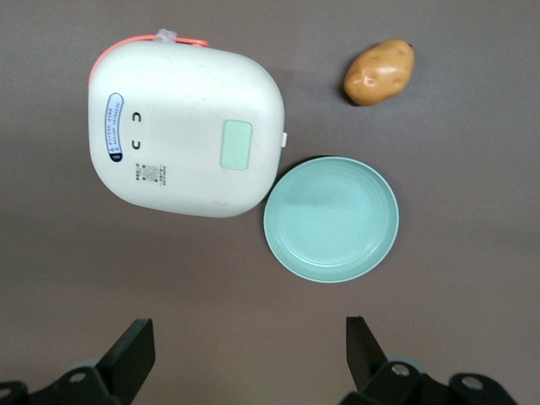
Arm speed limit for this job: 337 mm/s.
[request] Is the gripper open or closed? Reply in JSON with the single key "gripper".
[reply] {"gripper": "open"}
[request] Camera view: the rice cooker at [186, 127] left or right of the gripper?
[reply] left
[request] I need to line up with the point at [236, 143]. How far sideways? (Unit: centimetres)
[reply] left: 2.5
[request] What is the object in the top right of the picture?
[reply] A potato, or a model of one
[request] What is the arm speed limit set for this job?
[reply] The arm speed limit is 337 mm/s.
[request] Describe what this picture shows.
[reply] A white rounded appliance with a red handle, a turquoise plate and a brown potato-like object lie on a grey-brown surface, with two black gripper fingers at the bottom edge.
